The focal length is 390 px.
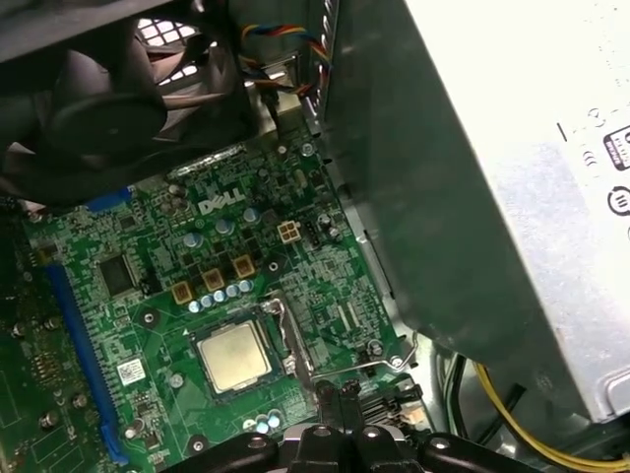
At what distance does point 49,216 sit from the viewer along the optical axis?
21.8 cm

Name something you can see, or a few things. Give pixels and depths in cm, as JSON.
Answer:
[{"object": "cpu", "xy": [233, 356], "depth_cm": 21.2}, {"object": "metal latch lever", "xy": [377, 363], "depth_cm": 22.0}]

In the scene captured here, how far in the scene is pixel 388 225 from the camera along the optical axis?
0.594 feet

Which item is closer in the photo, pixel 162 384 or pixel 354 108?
pixel 354 108

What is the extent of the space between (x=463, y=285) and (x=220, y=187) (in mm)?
151

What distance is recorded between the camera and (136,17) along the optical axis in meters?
0.087

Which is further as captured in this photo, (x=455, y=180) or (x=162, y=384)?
(x=162, y=384)

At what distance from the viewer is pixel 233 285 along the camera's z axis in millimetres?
218

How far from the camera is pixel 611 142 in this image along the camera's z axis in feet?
0.284

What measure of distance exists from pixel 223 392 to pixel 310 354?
0.051 metres

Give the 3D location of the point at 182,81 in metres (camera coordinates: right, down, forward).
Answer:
(-0.058, -0.071, 0.172)

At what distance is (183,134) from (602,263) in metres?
0.153

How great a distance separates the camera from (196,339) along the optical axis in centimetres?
21.4

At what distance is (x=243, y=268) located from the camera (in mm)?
215

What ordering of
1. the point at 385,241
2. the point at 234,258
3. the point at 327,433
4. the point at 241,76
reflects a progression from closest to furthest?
the point at 327,433 → the point at 241,76 → the point at 385,241 → the point at 234,258

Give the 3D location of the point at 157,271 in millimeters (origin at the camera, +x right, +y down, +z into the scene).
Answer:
(-89, 17, 220)

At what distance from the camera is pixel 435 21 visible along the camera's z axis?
8.8 cm

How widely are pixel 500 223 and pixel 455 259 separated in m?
0.035
